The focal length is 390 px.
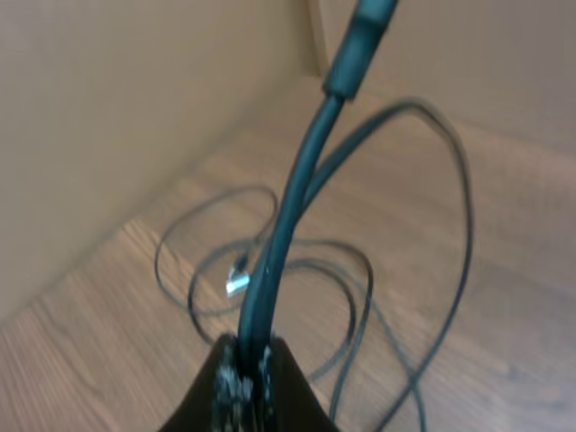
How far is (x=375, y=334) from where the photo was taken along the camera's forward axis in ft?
1.235

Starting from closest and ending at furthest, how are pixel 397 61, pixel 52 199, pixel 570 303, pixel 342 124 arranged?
pixel 570 303, pixel 52 199, pixel 397 61, pixel 342 124

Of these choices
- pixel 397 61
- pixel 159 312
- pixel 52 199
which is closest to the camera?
pixel 159 312

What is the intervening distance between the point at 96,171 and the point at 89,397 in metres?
0.279

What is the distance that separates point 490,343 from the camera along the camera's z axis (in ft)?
1.151

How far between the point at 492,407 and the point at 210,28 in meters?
0.537

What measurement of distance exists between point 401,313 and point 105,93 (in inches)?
16.74

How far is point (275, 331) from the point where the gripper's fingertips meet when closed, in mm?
315

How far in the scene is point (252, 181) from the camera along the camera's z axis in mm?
544

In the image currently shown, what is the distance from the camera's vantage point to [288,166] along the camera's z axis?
54.7 cm

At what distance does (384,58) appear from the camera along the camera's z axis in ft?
1.756

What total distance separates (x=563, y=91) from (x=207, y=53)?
428mm

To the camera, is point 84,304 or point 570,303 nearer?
point 570,303

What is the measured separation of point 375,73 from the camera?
565 millimetres

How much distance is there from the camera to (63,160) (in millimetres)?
465

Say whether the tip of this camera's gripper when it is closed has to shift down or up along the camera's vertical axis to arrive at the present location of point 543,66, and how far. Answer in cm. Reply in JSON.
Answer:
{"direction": "up", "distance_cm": 18.4}

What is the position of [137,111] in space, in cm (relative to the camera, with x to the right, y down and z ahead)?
(-20.3, -14.2, 51.0)

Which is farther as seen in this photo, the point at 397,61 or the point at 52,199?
the point at 397,61

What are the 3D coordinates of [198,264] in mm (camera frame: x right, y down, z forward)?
(-111, 60, 475)

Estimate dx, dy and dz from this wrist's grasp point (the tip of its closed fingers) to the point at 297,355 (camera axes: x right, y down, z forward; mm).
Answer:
(16, 101, 284)

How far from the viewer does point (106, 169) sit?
1.681ft

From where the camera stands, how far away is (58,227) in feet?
1.617

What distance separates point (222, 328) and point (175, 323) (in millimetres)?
58

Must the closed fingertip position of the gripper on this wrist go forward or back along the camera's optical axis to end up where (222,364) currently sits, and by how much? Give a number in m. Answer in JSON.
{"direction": "back", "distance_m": 0.020}

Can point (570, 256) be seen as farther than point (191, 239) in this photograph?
No

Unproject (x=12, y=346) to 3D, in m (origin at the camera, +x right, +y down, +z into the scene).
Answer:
(-0.345, 0.163, 0.459)

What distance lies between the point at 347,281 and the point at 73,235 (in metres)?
0.373
